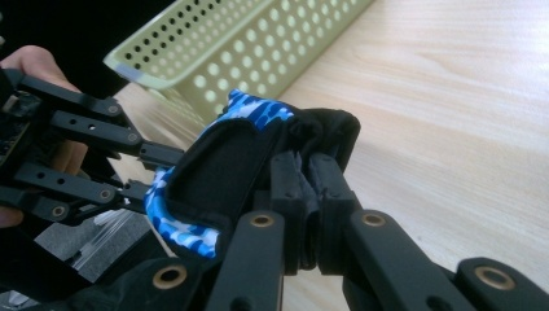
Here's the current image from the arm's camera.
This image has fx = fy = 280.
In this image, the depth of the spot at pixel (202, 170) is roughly 10.5cm.
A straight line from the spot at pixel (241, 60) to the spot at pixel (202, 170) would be 15.5cm long.
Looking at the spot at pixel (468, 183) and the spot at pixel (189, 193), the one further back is the spot at pixel (468, 183).
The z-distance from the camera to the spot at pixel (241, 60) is 23.5cm.
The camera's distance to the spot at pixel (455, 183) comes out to 16.2cm.
